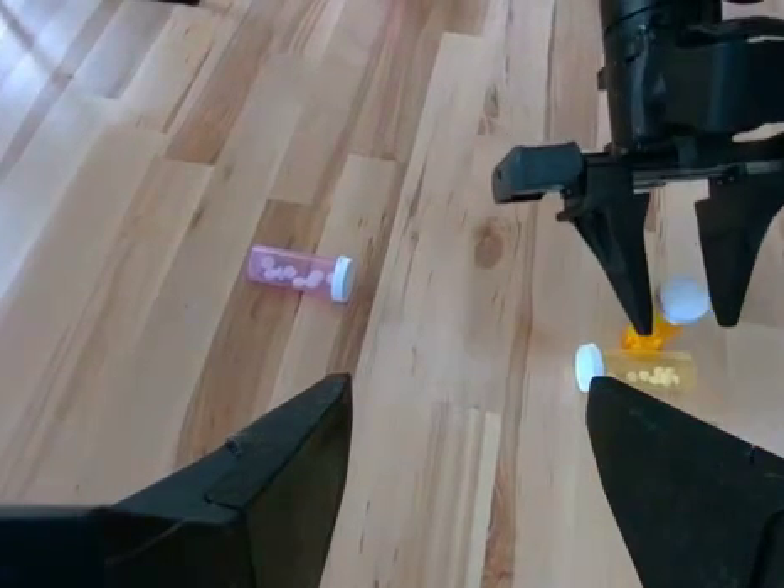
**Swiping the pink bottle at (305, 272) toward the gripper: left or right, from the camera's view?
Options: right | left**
right

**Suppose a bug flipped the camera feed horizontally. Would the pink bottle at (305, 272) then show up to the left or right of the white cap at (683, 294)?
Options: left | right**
right

